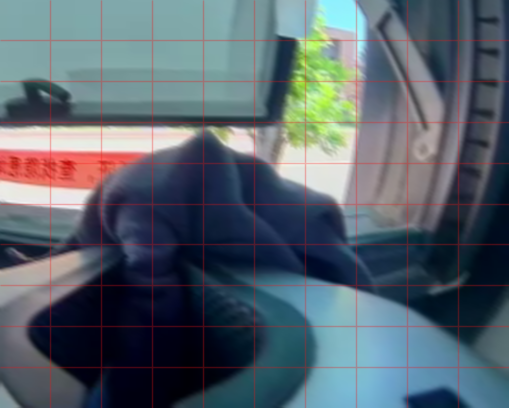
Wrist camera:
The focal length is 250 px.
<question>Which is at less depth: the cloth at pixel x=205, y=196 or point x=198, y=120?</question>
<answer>cloth at pixel x=205, y=196</answer>
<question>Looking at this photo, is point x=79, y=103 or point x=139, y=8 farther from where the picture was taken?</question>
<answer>point x=79, y=103</answer>
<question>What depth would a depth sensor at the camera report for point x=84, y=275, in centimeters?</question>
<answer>7</answer>
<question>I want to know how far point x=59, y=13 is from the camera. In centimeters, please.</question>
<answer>21</answer>
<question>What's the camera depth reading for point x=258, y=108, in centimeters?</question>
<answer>39</answer>
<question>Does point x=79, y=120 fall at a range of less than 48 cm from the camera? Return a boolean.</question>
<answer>True</answer>
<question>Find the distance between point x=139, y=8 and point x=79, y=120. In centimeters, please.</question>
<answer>20</answer>
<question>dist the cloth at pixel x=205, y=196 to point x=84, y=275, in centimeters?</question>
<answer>5</answer>
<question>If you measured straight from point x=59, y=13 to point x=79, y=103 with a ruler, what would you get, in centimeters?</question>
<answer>15</answer>
